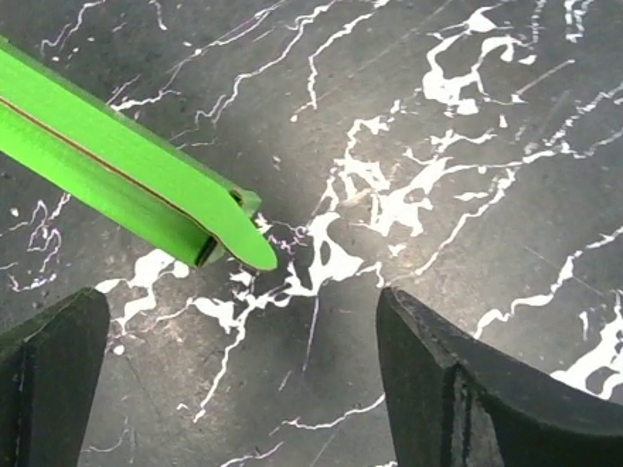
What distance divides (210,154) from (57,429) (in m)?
0.155

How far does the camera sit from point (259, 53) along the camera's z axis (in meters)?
0.248

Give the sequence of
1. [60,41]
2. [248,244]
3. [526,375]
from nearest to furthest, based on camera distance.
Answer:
[526,375] < [248,244] < [60,41]

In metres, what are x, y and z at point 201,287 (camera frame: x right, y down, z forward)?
(-0.046, 0.022, 0.251)

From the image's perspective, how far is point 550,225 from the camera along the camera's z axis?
0.835 ft

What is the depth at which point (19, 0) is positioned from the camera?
24.4 centimetres

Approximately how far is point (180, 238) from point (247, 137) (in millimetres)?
89

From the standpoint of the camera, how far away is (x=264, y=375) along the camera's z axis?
0.254m

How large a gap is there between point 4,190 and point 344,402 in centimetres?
16.7

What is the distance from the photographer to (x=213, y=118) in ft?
0.815

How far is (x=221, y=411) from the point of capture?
254 mm

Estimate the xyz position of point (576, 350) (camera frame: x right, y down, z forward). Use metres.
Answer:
(0.108, 0.048, 0.257)

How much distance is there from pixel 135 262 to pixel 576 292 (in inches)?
7.12

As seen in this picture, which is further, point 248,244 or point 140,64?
point 140,64

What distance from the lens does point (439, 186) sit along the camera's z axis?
0.252 meters

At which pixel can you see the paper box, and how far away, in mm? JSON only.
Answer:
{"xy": [23, 111], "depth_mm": 146}

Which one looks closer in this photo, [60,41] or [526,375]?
[526,375]

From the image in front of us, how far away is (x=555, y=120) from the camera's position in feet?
0.829
